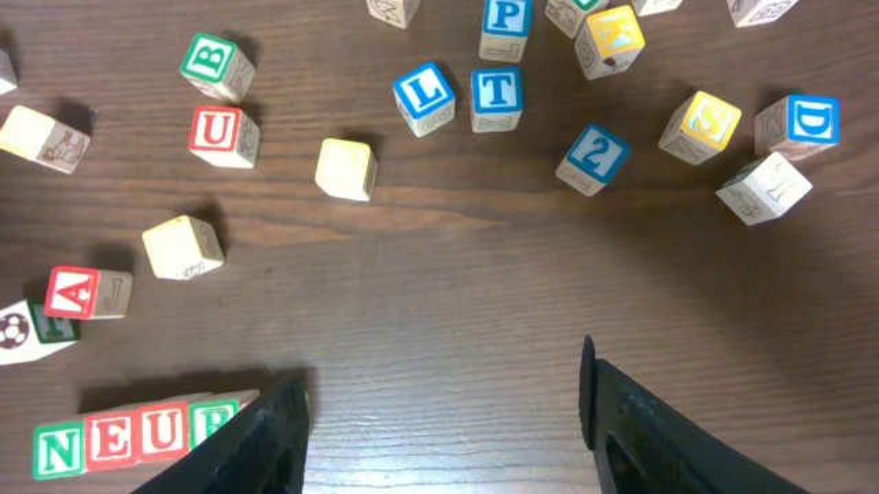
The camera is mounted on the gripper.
Would choosing the blue-faced cube at column 422, row 91 be an error if the request was for whichever of the blue-faced cube at column 422, row 91 and the yellow-faced cube at column 184, row 251 is further left in the image?
Answer:
yes
If this photo were flipped horizontally, would the yellow-faced cube at column 184, row 251 appear on the left or right side of the gripper?
Answer:
right
